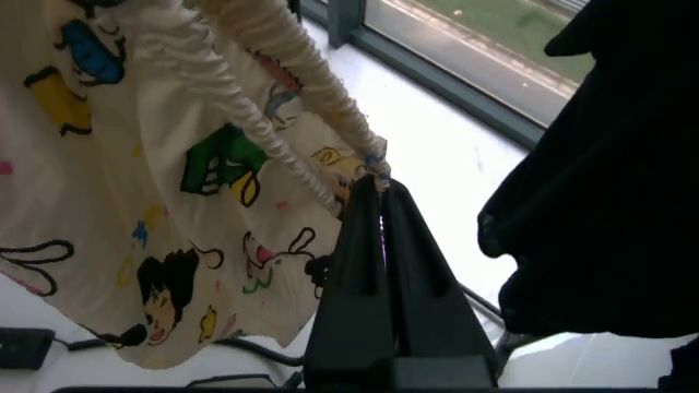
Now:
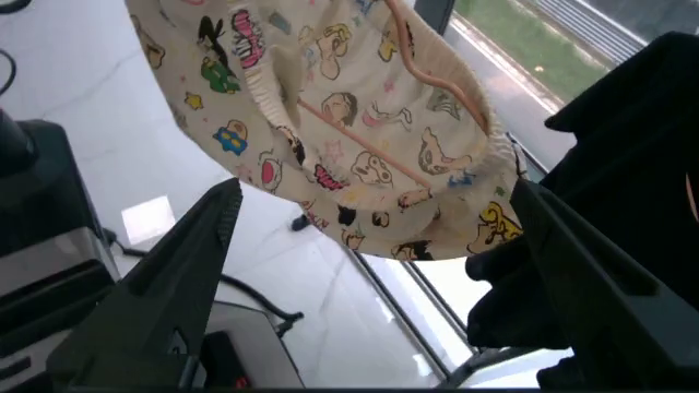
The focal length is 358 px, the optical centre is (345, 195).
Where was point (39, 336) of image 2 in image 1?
out of view
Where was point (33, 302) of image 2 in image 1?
out of view
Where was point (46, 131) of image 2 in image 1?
out of view
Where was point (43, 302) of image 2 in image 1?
out of view
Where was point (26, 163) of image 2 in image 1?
out of view
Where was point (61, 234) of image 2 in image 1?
out of view
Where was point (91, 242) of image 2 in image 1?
out of view
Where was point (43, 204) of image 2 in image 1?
out of view
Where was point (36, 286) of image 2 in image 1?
out of view
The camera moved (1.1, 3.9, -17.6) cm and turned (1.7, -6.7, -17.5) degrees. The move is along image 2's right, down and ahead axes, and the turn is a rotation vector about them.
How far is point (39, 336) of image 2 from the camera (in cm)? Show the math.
In image 1: out of view, so can't triangulate
Depth by eye ≈ 38.9 cm
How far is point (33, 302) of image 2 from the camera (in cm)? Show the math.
In image 1: out of view, so can't triangulate
Depth by eye ≈ 39.7 cm
